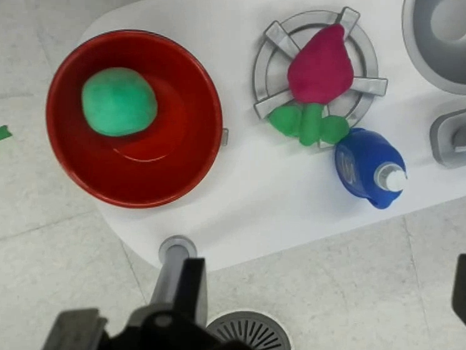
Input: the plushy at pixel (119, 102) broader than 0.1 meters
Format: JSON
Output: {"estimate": false}
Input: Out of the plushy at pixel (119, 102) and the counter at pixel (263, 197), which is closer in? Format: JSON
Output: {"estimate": "plushy"}
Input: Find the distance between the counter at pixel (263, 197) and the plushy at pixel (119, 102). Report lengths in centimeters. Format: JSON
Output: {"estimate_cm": 18.3}
